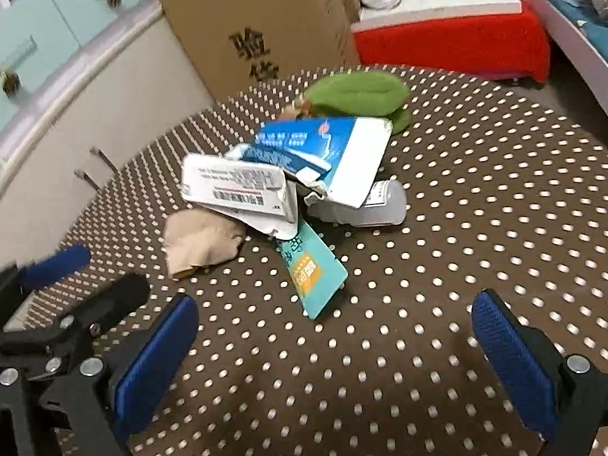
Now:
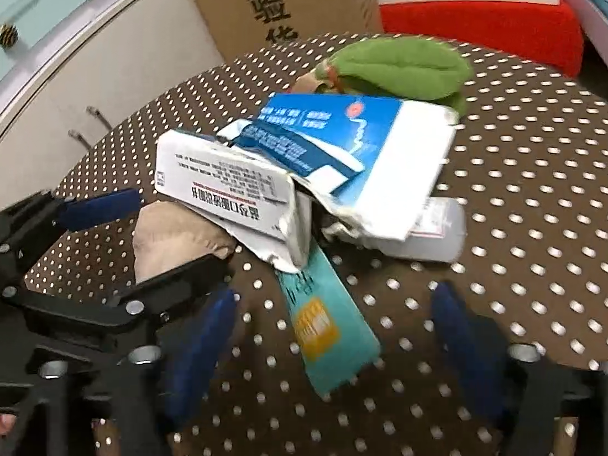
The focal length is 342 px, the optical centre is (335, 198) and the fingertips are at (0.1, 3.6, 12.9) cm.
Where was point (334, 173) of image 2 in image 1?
[311, 171]
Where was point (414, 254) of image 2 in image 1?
[370, 220]
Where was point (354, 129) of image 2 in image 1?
[324, 142]
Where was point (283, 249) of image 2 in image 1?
[282, 222]
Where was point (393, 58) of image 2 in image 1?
[348, 88]
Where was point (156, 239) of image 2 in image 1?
[184, 237]
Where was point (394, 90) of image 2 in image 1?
[350, 111]
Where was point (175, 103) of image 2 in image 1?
[182, 138]
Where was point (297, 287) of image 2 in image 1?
[292, 248]
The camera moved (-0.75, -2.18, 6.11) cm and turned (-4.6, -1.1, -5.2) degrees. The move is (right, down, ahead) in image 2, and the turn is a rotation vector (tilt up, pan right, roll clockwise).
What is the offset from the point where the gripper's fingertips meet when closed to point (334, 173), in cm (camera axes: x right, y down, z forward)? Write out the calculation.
Same point in image 1: (311, 171)
Lens distortion: small
Without the rotation = (311, 171) rotated by (4.6, 1.1, 5.2) degrees = (321, 141)
Disparity in y = 141 - 173 = -32 px
Pixels from centre = 141 - 198 = -57 px
Depth = (focal length * move down - pixels from centre * move ahead) / disparity = (342 * (-2.18) - (-57) * 6.11) / (-32) = (-745.56 - (-348.27)) / (-32) = -397.29 / (-32) = 12.4 cm
Right of the camera = (x - centre x) * depth / focal length = (334 - 335) * 12.4 / 342 = 0.0 cm
Down from the camera = (y - centre y) * depth / focal length = (173 - 198) * 12.4 / 342 = -0.9 cm
Offset = (right, down, depth) - fingertips = (0.0, -0.9, 12.4) - (0.1, 3.6, 12.9) = (-0.1, -4.5, -0.5) cm
Between the fingers? no
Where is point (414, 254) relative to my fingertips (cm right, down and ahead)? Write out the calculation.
Same point in image 1: (370, 220)
Lens distortion: small
Without the rotation = (370, 220) rotated by (4.6, 1.1, 5.2) degrees = (376, 196)
Disparity in y = 196 - 254 = -58 px
Pixels from centre = 196 - 198 = -2 px
Depth = (focal length * move down - pixels from centre * move ahead) / disparity = (342 * (-2.18) - (-2) * 6.11) / (-58) = (-745.56 - (-12.22)) / (-58) = -733.34 / (-58) = 12.6 cm
Right of the camera = (x - centre x) * depth / focal length = (414 - 335) * 12.6 / 342 = 2.9 cm
Down from the camera = (y - centre y) * depth / focal length = (254 - 198) * 12.6 / 342 = 2.1 cm
Offset = (right, down, depth) - fingertips = (2.9, 2.1, 12.6) - (0.1, 3.6, 12.9) = (2.8, -1.5, -0.3) cm
Between the fingers? maybe
